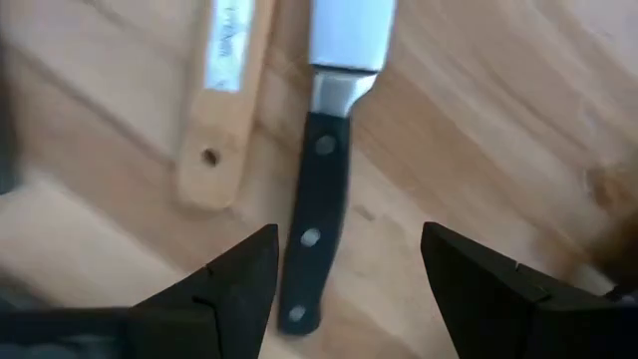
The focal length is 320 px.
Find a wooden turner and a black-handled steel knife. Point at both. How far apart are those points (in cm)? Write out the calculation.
Wooden turner: pixel (231, 46), depth ≈ 11.5 cm
Black-handled steel knife: pixel (351, 31), depth ≈ 10.9 cm
Gap across the image ≈ 4.2 cm
Depth gap = 11.5 − 10.9 = 0.6 cm
Total distance = √(gap across the image² + depth gap²) = √(4.2² + 0.6²) = 4.2 cm
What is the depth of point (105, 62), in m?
0.125
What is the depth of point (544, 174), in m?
0.128
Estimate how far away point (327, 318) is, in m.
0.161
